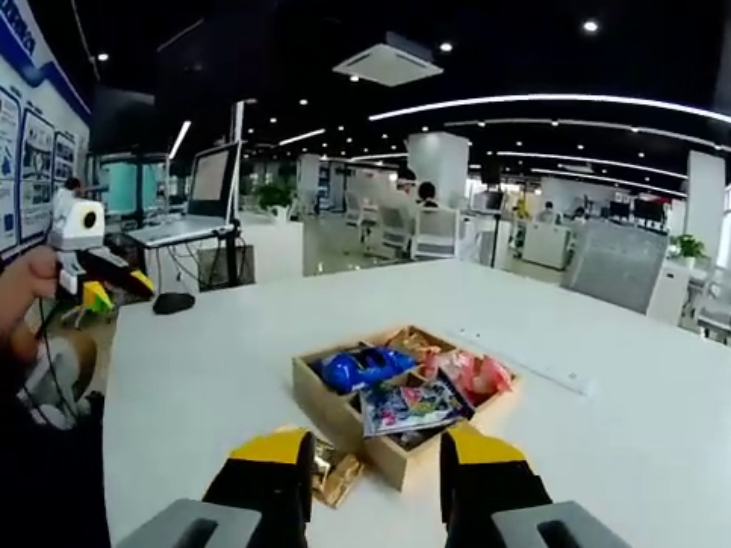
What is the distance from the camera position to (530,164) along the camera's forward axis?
4.983 meters

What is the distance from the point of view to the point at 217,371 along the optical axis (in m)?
0.398

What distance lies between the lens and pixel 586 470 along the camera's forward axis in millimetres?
224

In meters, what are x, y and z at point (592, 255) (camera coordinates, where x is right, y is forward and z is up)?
(0.942, 1.082, 0.090)

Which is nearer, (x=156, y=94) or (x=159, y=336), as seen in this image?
(x=159, y=336)

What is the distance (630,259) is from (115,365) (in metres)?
1.509

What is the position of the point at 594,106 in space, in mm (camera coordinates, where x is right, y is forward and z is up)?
(3124, 3118, 2382)

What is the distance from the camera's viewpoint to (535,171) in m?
4.976

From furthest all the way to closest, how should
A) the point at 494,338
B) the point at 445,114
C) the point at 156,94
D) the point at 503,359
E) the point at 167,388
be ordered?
the point at 445,114
the point at 156,94
the point at 494,338
the point at 503,359
the point at 167,388

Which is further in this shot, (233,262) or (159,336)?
(233,262)

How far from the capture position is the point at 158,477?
0.204m

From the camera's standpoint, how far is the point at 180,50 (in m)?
0.739

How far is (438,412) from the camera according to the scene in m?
0.256

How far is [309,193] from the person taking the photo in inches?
210.54

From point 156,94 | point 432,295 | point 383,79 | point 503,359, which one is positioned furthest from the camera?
point 383,79

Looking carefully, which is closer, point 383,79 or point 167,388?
point 167,388

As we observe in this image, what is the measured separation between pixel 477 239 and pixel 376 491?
3633 millimetres

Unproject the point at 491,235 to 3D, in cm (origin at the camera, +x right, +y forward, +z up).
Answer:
(148.2, 355.3, 46.8)

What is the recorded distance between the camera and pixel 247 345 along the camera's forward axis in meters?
0.481

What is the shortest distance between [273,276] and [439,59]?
289.6 cm

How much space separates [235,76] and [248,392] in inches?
31.77

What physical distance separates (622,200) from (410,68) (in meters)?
4.381

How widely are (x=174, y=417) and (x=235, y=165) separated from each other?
69.4 cm
